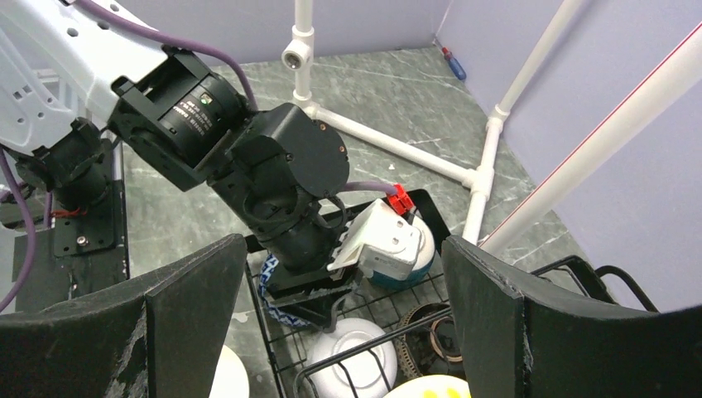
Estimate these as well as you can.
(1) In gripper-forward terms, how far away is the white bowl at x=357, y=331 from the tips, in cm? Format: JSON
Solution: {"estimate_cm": 6.6}
